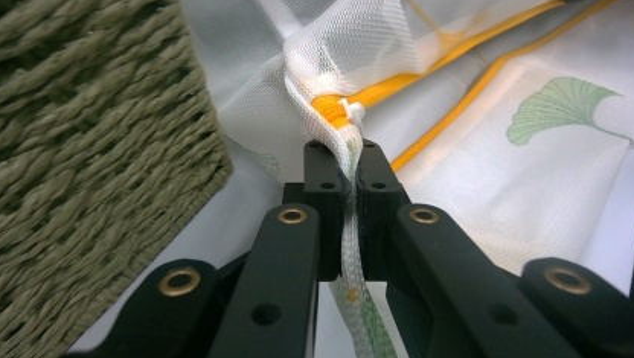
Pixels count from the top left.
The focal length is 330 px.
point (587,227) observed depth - 5.9 inches.
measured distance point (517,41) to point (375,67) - 5.1 inches.
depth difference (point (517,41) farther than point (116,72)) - 4.9 inches.
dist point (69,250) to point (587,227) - 7.9 inches.
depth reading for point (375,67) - 5.4 inches.
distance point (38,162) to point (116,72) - 1.1 inches.
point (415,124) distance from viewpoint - 6.8 inches.
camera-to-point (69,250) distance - 3.7 inches.
